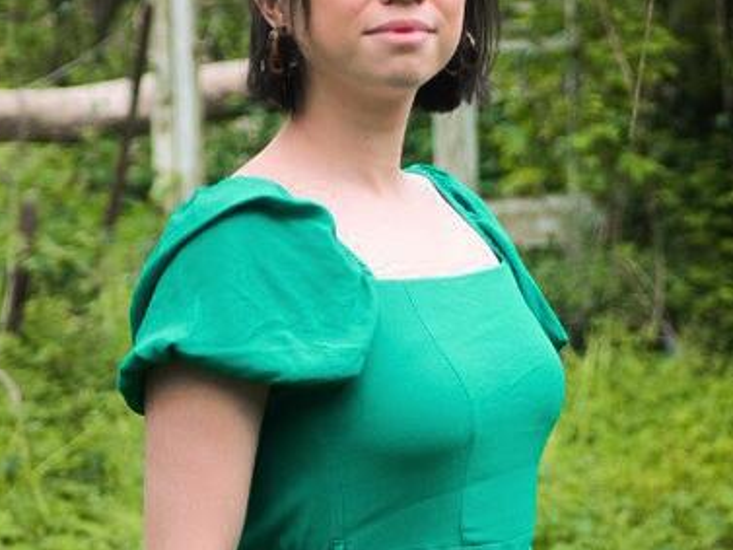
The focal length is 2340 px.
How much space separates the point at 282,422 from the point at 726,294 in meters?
8.08

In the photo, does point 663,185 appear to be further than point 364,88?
Yes

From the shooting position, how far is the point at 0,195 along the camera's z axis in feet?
47.5

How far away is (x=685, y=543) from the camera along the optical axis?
221 inches

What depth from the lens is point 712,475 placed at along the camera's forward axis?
708 centimetres

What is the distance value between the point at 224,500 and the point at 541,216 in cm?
927

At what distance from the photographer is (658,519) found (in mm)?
5851

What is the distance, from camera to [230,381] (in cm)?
190

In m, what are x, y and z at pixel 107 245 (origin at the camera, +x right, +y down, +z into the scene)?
(-1.15, -0.13, 10.44)

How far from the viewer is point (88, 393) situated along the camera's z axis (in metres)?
8.02

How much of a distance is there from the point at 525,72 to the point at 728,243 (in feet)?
4.07

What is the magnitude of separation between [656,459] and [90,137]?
277 inches

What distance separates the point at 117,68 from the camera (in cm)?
1727

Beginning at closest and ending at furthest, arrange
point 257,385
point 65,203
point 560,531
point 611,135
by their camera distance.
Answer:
point 257,385, point 560,531, point 611,135, point 65,203

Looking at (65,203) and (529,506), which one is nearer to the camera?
(529,506)

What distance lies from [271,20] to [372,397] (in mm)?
394

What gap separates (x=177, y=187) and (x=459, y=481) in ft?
29.2

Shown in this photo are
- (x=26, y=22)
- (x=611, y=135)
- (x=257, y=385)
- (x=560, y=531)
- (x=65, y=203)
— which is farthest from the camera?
(x=26, y=22)

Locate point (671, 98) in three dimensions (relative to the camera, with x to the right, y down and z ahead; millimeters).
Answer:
(1478, -857, 11335)

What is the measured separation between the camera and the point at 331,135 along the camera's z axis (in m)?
2.10

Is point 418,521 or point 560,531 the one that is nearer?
point 418,521

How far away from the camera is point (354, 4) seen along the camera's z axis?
2.03 meters

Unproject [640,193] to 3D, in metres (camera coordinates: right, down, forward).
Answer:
(1.28, -0.38, 10.93)
